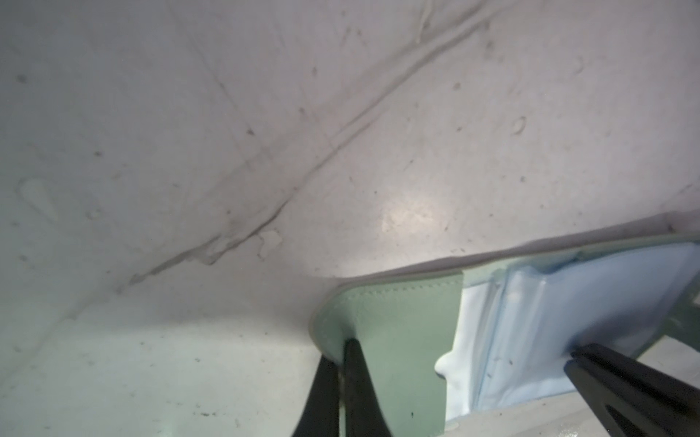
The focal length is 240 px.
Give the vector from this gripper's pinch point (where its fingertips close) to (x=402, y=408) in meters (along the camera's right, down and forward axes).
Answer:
(0.030, 0.043, 0.031)

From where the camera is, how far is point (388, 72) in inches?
2.19

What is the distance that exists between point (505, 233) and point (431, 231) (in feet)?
0.087

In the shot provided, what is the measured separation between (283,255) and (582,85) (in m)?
0.091

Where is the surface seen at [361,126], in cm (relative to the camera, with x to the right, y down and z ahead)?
(0.4, -2.0, 6.1)

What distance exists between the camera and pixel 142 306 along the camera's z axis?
0.080 meters

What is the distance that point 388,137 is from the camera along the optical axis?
0.205ft

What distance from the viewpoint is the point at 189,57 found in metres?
0.050

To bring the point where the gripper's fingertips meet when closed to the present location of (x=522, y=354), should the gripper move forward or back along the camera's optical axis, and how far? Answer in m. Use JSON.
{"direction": "forward", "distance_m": 0.025}

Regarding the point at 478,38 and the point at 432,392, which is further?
the point at 432,392

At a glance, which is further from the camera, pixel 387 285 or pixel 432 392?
pixel 432 392

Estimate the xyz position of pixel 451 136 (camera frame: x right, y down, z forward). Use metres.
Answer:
(0.028, -0.019, 0.064)

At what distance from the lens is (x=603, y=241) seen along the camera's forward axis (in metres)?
0.089

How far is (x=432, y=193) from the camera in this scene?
2.82 inches

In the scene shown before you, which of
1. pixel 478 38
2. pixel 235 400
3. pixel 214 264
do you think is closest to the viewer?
pixel 478 38

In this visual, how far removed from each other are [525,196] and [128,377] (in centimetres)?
15.5

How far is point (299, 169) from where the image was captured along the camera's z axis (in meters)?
0.064

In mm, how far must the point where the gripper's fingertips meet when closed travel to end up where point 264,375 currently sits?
38

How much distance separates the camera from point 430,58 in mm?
55

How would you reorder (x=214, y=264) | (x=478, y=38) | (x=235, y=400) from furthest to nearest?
(x=235, y=400), (x=214, y=264), (x=478, y=38)

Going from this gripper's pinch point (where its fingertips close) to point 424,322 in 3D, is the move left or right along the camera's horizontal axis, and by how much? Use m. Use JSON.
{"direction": "right", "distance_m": 0.032}

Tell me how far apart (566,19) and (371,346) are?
10.9 centimetres

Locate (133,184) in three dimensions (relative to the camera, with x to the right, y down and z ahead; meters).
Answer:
(-0.053, -0.007, 0.061)

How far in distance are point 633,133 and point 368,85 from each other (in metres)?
0.078

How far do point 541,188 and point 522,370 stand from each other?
104 millimetres

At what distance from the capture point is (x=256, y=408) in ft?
0.381

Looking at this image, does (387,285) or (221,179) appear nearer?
(221,179)
